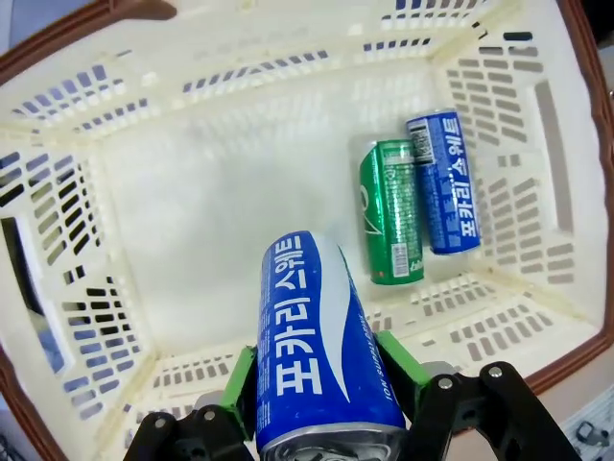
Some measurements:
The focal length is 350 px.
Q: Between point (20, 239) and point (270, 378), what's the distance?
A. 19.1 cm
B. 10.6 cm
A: A
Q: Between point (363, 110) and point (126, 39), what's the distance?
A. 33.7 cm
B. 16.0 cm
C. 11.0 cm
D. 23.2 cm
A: D
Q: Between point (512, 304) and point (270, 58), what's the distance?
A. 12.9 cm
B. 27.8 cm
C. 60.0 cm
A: B
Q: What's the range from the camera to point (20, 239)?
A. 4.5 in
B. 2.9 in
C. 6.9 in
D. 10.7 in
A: C
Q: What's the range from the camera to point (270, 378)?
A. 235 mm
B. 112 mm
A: B
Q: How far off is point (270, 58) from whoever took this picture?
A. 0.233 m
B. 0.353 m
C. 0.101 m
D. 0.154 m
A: A
